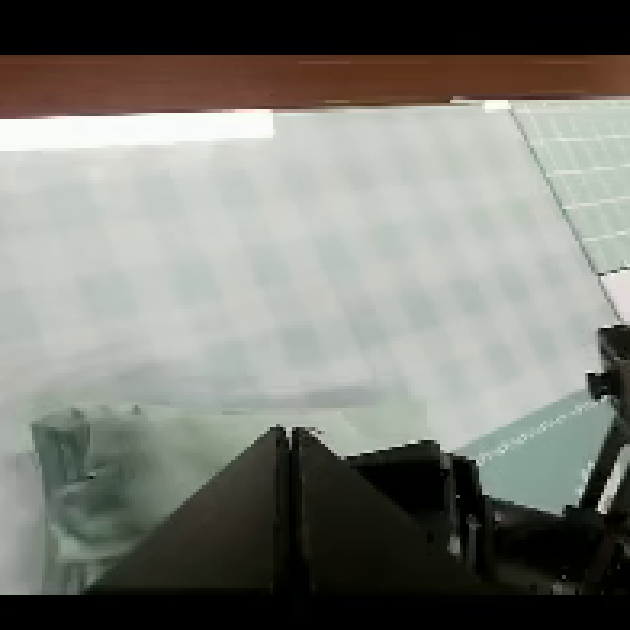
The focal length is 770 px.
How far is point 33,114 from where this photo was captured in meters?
0.616

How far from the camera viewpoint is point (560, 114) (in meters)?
1.085

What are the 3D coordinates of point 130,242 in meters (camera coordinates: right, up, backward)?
(-0.148, 0.058, -0.617)

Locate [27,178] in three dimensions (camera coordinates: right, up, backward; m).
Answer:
(-0.220, 0.105, -0.589)

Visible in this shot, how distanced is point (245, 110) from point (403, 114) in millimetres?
218

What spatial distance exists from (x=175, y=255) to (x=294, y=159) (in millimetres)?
186

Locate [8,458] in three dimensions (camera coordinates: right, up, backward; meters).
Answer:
(-0.201, -0.094, -0.499)

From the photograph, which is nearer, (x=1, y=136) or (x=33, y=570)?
(x=33, y=570)

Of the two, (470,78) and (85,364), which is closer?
(85,364)

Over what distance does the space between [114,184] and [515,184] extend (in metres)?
0.525

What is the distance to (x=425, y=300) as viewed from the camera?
2.564ft

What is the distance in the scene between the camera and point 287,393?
2.105 ft

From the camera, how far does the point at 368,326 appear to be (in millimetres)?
723

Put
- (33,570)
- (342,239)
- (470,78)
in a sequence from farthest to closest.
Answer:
(470,78), (342,239), (33,570)

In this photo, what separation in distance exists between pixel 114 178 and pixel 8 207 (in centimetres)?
9.4

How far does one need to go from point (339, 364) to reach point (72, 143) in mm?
291

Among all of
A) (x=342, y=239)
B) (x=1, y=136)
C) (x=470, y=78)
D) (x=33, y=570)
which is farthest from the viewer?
(x=470, y=78)

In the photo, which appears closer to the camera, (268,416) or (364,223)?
(268,416)

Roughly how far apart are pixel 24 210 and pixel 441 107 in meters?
0.542

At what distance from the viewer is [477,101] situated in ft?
3.224

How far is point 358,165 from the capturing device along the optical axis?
0.807m

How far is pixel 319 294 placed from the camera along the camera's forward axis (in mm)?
707

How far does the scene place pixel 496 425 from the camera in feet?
2.507
